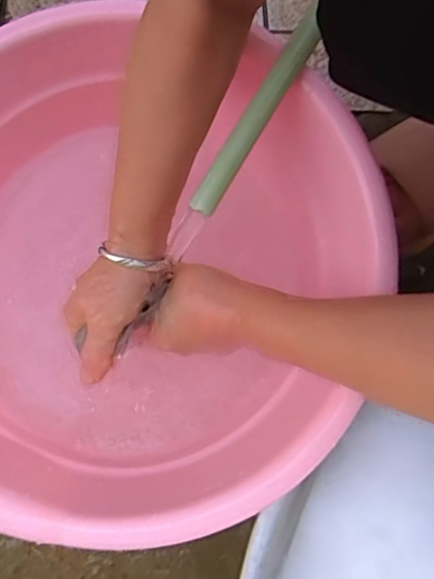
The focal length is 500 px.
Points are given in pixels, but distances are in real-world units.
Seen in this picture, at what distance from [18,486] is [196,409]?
16.1cm

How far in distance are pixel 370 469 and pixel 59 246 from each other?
32.3 cm

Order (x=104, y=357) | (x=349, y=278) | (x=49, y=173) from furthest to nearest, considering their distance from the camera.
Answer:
(x=49, y=173)
(x=349, y=278)
(x=104, y=357)

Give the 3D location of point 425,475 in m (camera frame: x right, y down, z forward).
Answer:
(0.150, 0.134, 0.407)

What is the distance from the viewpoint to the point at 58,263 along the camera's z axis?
1.528ft

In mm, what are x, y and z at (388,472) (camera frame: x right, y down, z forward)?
(122, 131, 399)

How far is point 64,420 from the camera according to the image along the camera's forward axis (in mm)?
428

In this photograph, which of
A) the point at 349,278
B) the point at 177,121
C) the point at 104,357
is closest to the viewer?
the point at 177,121

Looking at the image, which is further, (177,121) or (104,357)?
(104,357)

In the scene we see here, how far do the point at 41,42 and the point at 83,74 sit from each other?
5.1 centimetres

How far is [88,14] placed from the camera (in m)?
0.37

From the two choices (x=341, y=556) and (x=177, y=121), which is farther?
(x=341, y=556)

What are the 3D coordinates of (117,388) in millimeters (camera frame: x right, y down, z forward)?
(-90, 85, 442)

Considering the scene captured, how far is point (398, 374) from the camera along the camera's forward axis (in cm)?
27.5

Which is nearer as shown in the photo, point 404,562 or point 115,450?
point 404,562

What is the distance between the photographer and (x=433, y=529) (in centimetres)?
39.3

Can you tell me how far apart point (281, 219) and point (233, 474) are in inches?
8.74

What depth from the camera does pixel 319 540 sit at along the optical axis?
1.212 ft

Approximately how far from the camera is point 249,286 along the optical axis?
0.36 metres

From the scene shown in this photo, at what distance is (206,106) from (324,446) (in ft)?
0.78

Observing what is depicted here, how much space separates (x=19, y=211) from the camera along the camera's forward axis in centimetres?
47.1

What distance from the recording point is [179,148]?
33.7cm

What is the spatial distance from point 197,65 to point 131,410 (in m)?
0.29
